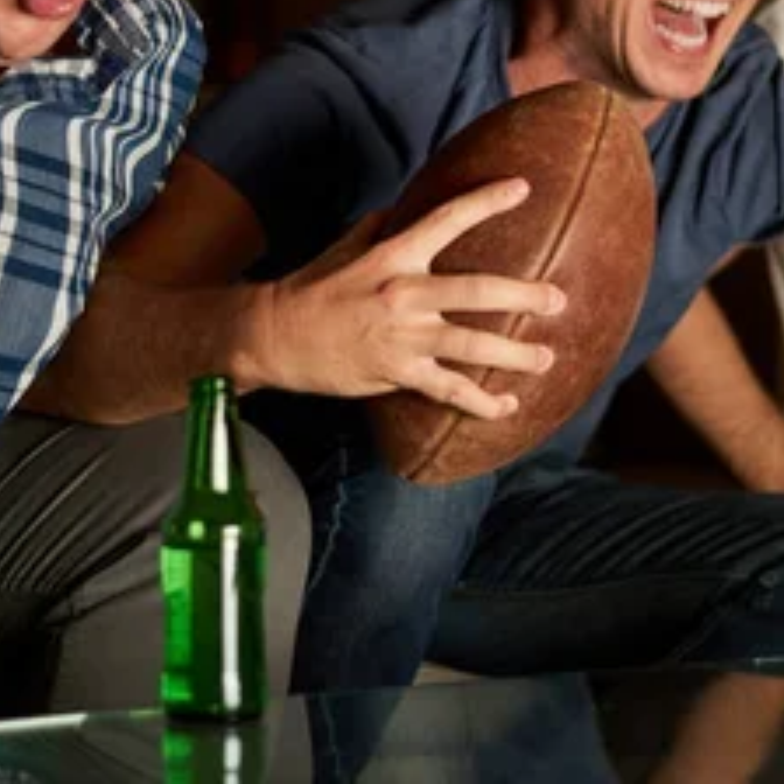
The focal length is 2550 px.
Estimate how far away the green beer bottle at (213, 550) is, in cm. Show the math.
Endpoints: (213, 376), (213, 722)
Real span ≈ 21.2 cm
Span in the image = 722 - 376 = 346 px
Depth = focal length · real span / span in the image = 2550 · 21.2 / 346 = 156.2 cm
